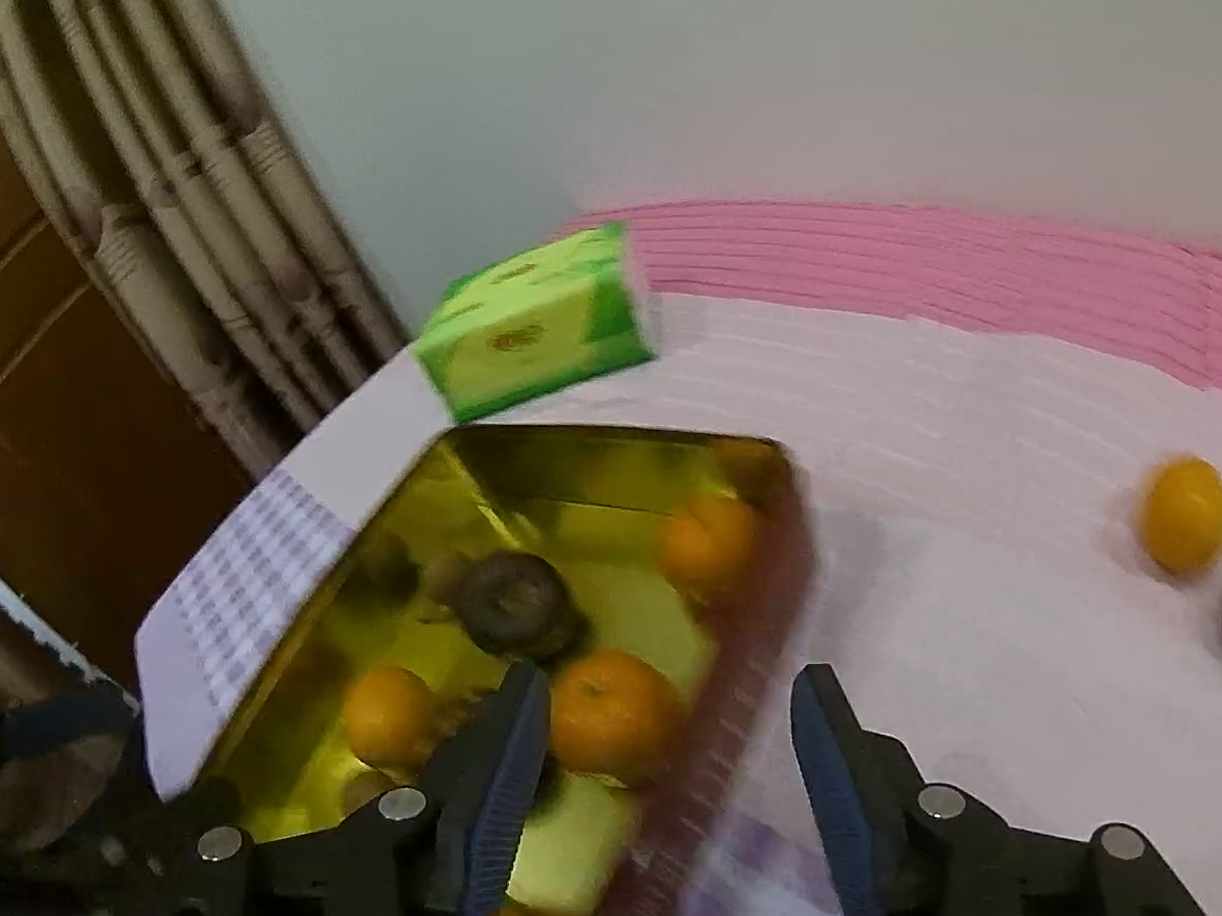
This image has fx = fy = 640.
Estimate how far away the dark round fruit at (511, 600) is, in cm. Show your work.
Actual size ≈ 4.4 cm
Edges: (487, 555), (543, 660)
Size in the image = √((543 − 487)² + (660 − 555)²) = 119 px
Depth = focal length × actual size ÷ size in the image = 640 × 4.4 ÷ 119 = 23.7 cm
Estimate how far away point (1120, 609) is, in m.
0.168
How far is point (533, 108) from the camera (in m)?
0.539
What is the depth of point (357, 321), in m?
1.073
